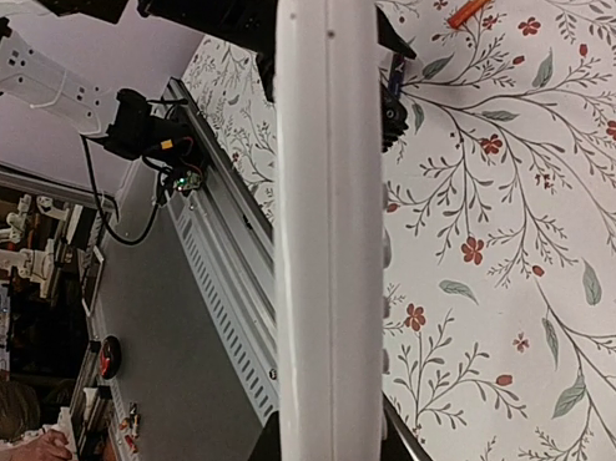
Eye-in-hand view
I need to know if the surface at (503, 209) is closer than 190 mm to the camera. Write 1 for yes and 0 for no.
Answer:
0
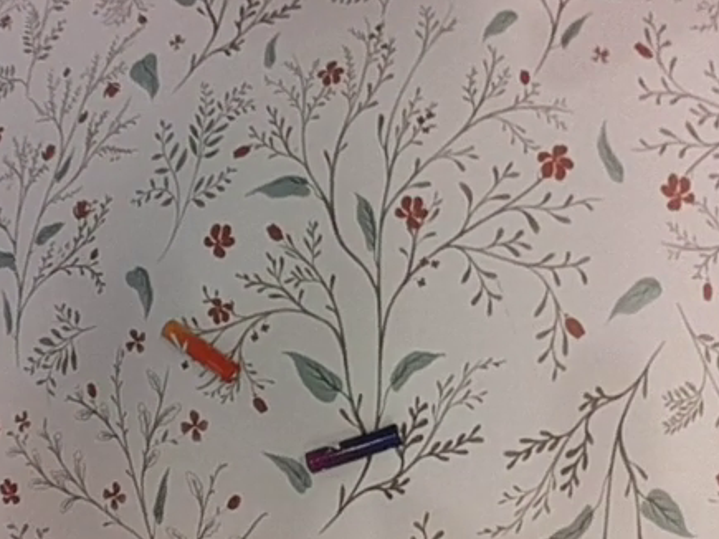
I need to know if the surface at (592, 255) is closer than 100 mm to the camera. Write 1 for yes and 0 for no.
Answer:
0
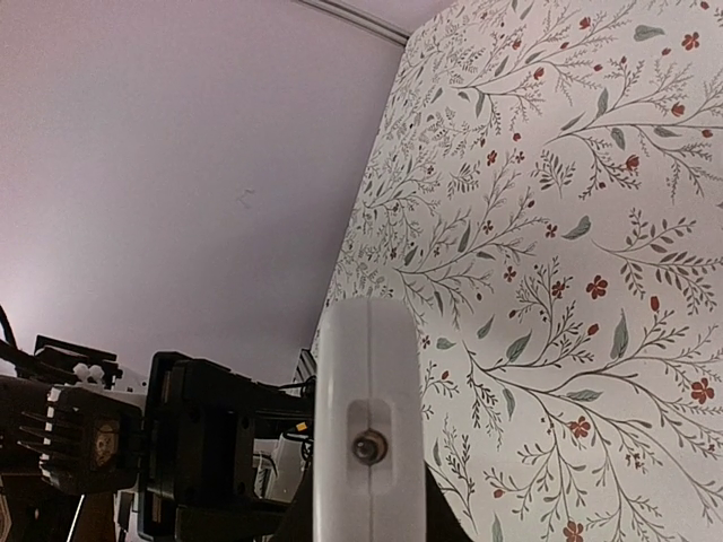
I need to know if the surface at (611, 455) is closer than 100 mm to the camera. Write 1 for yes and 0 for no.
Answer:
0
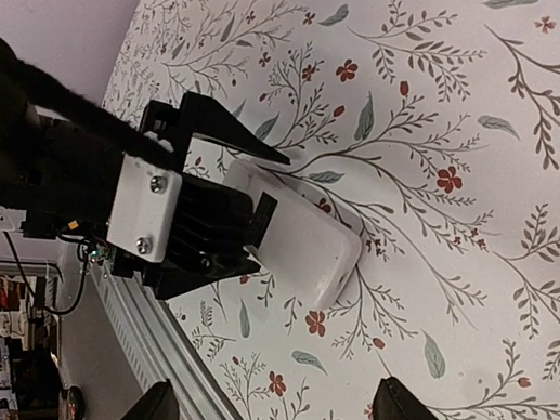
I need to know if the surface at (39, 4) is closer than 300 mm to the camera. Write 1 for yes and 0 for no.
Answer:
0
